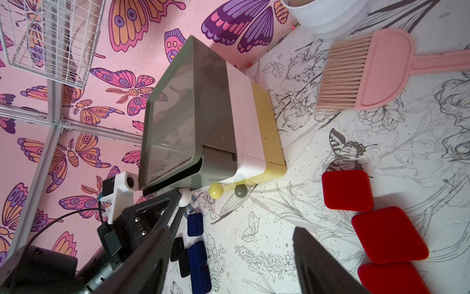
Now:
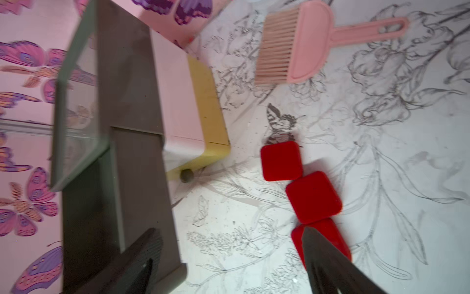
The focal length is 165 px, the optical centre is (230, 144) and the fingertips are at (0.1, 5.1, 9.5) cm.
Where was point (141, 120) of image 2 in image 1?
[222, 140]
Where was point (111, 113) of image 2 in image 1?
[202, 132]
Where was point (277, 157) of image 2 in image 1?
[342, 184]
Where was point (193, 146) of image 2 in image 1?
[257, 165]
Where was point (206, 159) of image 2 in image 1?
[263, 177]
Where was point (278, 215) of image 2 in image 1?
[340, 247]
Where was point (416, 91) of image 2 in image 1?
out of view
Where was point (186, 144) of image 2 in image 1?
[252, 163]
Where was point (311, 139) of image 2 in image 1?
[385, 171]
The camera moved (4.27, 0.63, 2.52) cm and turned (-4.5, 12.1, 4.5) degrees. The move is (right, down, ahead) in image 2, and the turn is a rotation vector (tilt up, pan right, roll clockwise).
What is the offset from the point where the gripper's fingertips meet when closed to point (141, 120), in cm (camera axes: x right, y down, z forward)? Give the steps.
Same point in image 1: (222, 140)
Lens distortion: small
Corrected for the turn = (222, 140) rotated by (4.5, -12.1, -4.5) degrees = (185, 129)
Disparity in x = 185 - 141 = 44 px
Pixels from centre = 185 - 230 = -45 px
Depth = (focal length * move right - pixels from centre * move ahead) / disparity = (165 * 4.27 - (-45) * 2.52) / 44 = (704.55 - (-113.4)) / 44 = 817.95 / 44 = 18.6 cm
Right of the camera ≈ -10.1 cm
Down from the camera ≈ -2.5 cm
From the fingertips = (right, down, depth) - fingertips = (-10.1, -2.5, 18.6) - (0.1, 5.1, 9.5) = (-10.2, -7.6, 9.1) cm
Between the fingers? no
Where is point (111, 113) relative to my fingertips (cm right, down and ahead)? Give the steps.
Same point in image 1: (202, 132)
Lens distortion: small
Corrected for the turn = (202, 132) rotated by (4.5, -12.1, -4.5) degrees = (162, 122)
Disparity in x = 162 - 111 = 51 px
Pixels from centre = 162 - 230 = -68 px
Depth = (focal length * move right - pixels from centre * move ahead) / disparity = (165 * 4.27 - (-68) * 2.52) / 51 = (704.55 - (-171.36)) / 51 = 875.91 / 51 = 17.2 cm
Right of the camera ≈ -12.4 cm
Down from the camera ≈ -3.0 cm
From the fingertips = (right, down, depth) - fingertips = (-12.4, -3.0, 17.2) - (0.1, 5.1, 9.5) = (-12.5, -8.1, 7.7) cm
Between the fingers? no
